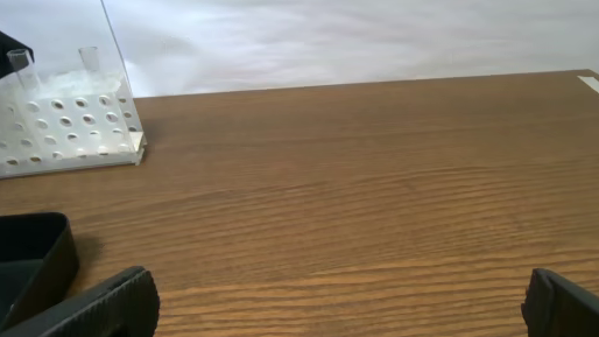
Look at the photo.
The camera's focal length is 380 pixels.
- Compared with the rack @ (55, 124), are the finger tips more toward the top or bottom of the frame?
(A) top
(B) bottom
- B
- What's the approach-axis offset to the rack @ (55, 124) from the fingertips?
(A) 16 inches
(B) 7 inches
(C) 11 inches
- C
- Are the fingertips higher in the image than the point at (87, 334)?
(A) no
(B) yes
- B
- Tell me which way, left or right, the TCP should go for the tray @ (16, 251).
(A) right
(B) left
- B
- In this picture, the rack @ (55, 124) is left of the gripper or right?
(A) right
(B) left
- B
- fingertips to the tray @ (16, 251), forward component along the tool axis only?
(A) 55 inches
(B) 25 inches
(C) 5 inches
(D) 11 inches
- C
